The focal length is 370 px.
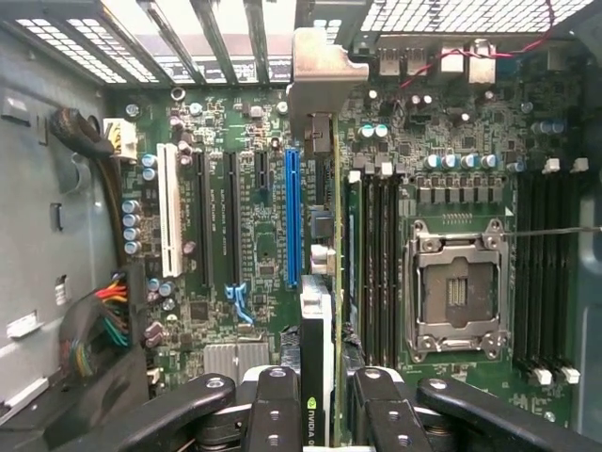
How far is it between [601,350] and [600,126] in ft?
0.50

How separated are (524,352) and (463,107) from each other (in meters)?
0.18

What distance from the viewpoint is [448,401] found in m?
0.09

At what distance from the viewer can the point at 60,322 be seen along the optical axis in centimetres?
18.9

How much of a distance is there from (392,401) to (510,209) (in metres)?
0.22

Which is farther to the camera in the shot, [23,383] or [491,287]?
[491,287]

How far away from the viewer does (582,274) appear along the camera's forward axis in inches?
10.39

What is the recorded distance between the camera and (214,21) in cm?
15.7

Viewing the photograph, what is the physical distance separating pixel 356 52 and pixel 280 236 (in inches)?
4.98

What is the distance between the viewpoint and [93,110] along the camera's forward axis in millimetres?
228

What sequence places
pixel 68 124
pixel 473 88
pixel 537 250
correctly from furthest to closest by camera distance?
pixel 537 250 > pixel 473 88 > pixel 68 124

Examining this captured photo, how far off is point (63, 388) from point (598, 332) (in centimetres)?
32.9

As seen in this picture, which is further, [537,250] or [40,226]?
[537,250]

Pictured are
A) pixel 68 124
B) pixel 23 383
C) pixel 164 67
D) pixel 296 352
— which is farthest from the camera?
pixel 164 67

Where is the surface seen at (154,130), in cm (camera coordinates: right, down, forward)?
(-9.7, -6.7, 24.6)

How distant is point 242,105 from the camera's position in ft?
0.81

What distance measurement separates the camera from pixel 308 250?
256 mm

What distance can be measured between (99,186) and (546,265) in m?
0.31

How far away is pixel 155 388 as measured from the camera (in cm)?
25.7

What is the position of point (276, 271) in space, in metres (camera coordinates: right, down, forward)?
(-0.017, 0.029, 0.257)

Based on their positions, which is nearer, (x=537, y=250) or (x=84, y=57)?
(x=84, y=57)

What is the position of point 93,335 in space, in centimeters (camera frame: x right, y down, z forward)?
(-11.1, 5.6, 19.7)

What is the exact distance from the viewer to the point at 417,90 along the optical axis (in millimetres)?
249
